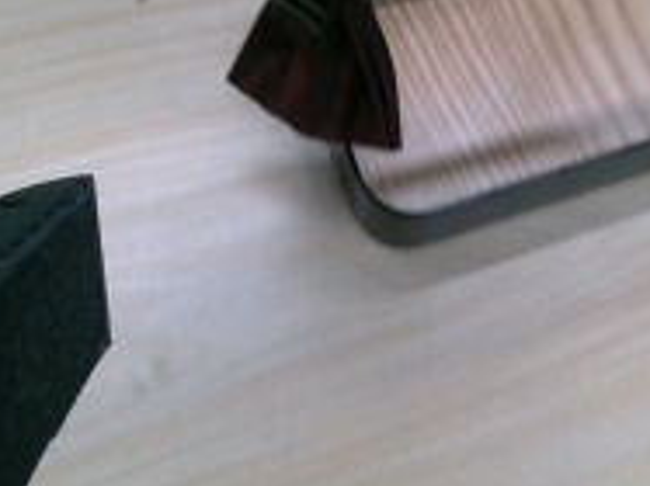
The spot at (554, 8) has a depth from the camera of 10.8 inches.
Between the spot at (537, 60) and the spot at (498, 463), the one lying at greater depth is the spot at (537, 60).
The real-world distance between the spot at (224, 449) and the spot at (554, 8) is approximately 7.7 inches.
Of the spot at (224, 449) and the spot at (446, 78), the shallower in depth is the spot at (224, 449).
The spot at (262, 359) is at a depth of 9.3 inches.
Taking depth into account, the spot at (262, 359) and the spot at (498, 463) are 3.1 inches apart.
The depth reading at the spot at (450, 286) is 9.7 inches.
